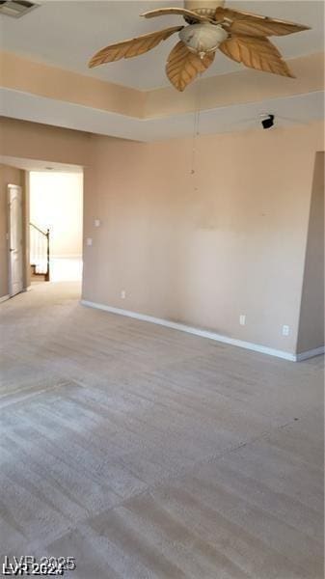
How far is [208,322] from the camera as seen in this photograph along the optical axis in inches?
231

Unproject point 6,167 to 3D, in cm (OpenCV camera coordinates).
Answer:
(-262, -205, 753)

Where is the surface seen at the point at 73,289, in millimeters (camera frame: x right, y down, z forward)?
(-1755, -10, 8875)

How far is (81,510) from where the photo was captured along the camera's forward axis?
2352mm

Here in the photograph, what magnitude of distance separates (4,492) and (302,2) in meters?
3.35

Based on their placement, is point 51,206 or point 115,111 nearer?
point 115,111

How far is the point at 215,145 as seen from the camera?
552 cm

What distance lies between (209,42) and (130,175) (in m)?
4.44

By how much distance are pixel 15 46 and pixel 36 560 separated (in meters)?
3.60

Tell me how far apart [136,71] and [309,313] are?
10.1 ft

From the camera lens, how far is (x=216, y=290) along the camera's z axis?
5742 mm

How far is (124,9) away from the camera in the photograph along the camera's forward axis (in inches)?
113

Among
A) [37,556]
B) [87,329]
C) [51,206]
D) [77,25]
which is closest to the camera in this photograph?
[37,556]

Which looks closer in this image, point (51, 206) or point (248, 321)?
point (248, 321)

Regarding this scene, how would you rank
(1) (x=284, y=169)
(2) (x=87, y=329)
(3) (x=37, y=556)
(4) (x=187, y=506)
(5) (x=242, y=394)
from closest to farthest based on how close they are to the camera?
(3) (x=37, y=556)
(4) (x=187, y=506)
(5) (x=242, y=394)
(1) (x=284, y=169)
(2) (x=87, y=329)

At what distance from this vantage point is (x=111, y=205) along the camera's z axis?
698 cm

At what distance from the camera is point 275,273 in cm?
509

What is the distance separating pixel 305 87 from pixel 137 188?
3.28m

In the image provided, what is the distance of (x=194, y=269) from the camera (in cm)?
598

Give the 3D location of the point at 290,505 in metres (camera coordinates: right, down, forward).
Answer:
(0.70, 1.18, 2.46)

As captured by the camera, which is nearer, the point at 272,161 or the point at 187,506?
the point at 187,506

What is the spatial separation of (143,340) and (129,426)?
7.74ft

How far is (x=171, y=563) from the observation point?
2014 mm
